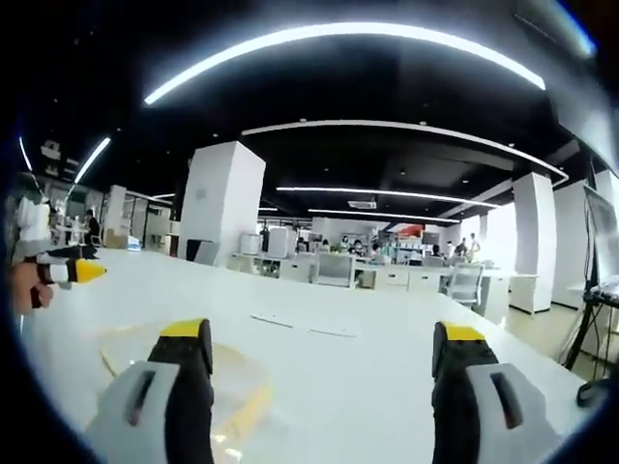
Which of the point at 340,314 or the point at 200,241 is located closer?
the point at 340,314

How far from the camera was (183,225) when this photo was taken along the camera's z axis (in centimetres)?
310.8

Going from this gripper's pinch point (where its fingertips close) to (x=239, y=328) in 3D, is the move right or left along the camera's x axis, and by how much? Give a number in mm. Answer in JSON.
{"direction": "left", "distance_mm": 206}

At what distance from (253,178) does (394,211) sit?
376.9 cm

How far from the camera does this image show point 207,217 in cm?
297.8

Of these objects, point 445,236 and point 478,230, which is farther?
point 445,236

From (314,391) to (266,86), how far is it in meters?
2.899

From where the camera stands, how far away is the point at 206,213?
2997 mm

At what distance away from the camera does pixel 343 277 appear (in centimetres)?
235.4

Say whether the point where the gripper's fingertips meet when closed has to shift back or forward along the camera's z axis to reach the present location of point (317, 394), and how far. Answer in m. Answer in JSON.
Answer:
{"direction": "forward", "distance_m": 0.098}

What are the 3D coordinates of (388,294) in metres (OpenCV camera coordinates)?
(0.343, 0.299, 0.971)

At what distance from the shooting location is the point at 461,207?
4860 millimetres

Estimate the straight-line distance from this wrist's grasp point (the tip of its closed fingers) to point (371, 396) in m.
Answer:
0.211

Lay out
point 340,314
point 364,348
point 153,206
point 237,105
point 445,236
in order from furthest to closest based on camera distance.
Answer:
point 445,236, point 153,206, point 237,105, point 340,314, point 364,348

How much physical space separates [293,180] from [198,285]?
15.202 ft

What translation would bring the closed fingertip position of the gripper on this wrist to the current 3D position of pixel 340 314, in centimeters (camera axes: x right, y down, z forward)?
(5.3, 19.9, 49.4)

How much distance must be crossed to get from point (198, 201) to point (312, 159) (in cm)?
236.7

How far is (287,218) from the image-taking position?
5630mm

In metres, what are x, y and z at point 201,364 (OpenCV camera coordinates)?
(-0.051, 0.056, 0.064)

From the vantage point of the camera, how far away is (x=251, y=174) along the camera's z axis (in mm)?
3598

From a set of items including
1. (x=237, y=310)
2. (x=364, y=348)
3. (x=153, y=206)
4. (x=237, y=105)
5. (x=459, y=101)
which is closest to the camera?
(x=364, y=348)

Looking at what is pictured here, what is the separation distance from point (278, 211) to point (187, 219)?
2945mm

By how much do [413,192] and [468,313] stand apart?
4.892 metres

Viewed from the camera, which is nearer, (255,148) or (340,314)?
(340,314)

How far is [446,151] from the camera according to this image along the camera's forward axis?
290.7 centimetres

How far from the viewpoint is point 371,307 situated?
0.724m

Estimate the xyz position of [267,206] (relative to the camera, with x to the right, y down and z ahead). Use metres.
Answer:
(-1.547, -0.849, 5.737)
